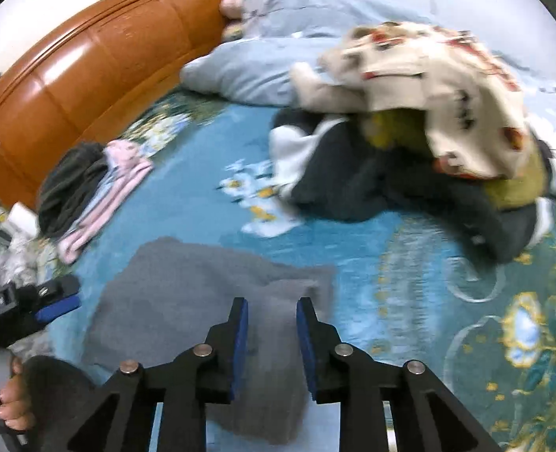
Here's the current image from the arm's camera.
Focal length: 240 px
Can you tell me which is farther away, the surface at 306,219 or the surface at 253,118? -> the surface at 253,118
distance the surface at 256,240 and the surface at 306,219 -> 6.8 centimeters
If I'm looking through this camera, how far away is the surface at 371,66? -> 19.1 centimeters
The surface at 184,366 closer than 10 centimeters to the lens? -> yes
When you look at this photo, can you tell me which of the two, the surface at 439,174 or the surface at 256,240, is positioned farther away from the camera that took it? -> the surface at 256,240
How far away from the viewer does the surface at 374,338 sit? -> 19.9 centimeters
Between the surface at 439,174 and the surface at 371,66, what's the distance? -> 13.0 centimeters
